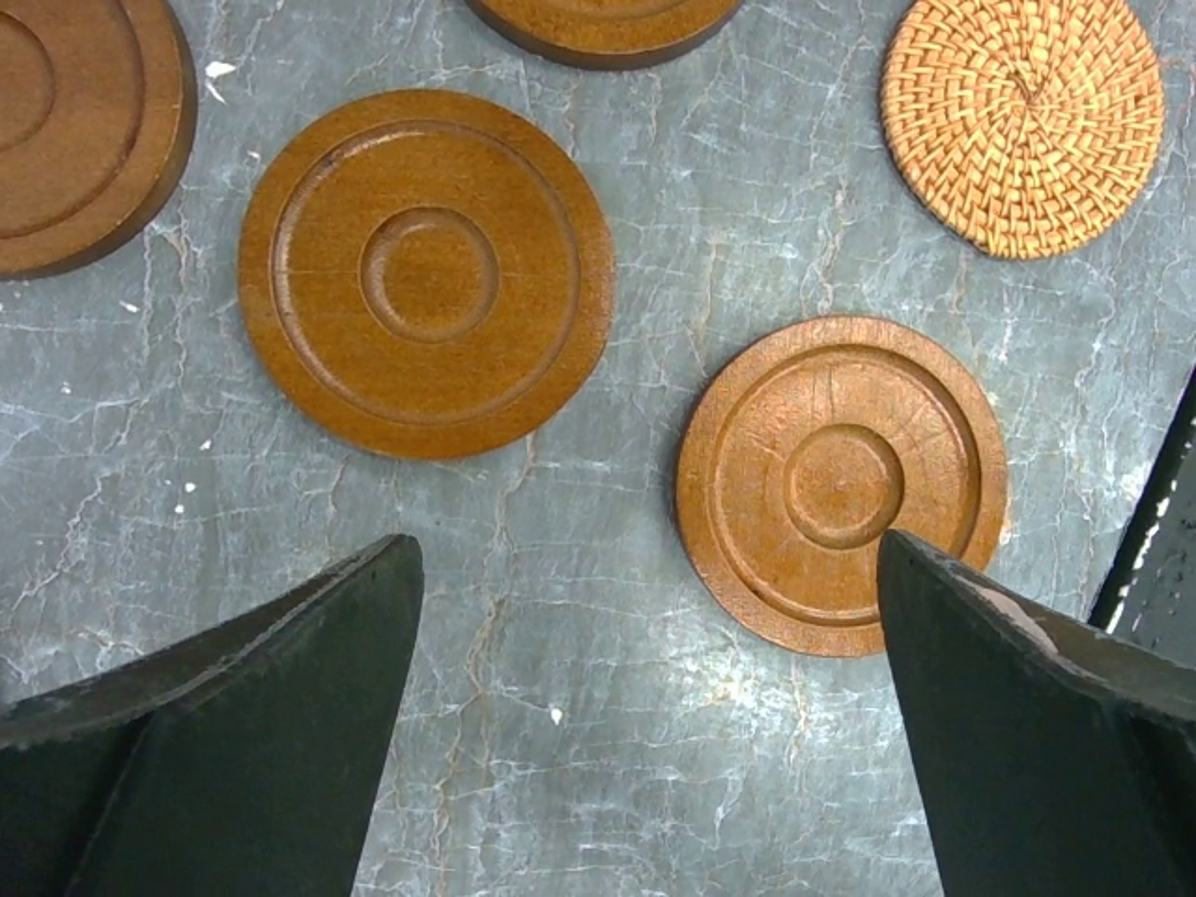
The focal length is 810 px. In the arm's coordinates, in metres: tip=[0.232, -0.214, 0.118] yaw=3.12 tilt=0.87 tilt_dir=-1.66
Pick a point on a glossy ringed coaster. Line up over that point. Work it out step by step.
Glossy ringed coaster: pixel (843, 449)
Where the gripper would land: (619, 504)
Error right in the image ≈ 0.073 m
Error up in the image ≈ 0.018 m
Image right, in the arm's axes = (cos(yaw), sin(yaw)) = (cos(3.12), sin(3.12)) = (-1.000, 0.022)
Image up, in the arm's axes = (-sin(yaw), cos(yaw)) = (-0.022, -1.000)
Move = error right × image right + error up × image up = 0.073 × (-1.000, 0.022) + 0.018 × (-0.022, -1.000) = (-0.073, -0.016) m
Goal = tip + move = (0.232, -0.214) + (-0.073, -0.016) = (0.159, -0.230) m
Length of the move = √((-0.073)² + (-0.016)²) = 0.075 m
Lined up already (within 0.02 m)? 0.075 ≥ 0.02, so no
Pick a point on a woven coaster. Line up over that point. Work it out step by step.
Woven coaster: pixel (1019, 94)
Where the gripper would land: (619, 504)
Error right in the image ≈ 0.132 m
Error up in the image ≈ 0.134 m
Image right, in the arm's axes = (cos(yaw), sin(yaw)) = (cos(3.12), sin(3.12)) = (-1.000, 0.022)
Image up, in the arm's axes = (-sin(yaw), cos(yaw)) = (-0.022, -1.000)
Move = error right × image right + error up × image up = 0.132 × (-1.000, 0.022) + 0.134 × (-0.022, -1.000) = (-0.135, -0.131) m
Goal = tip + move = (0.232, -0.214) + (-0.135, -0.131) = (0.097, -0.345) m
Length of the move = √((-0.135)² + (-0.131)²) = 0.188 m
Lined up already (within 0.02 m)? 0.188 ≥ 0.02, so no
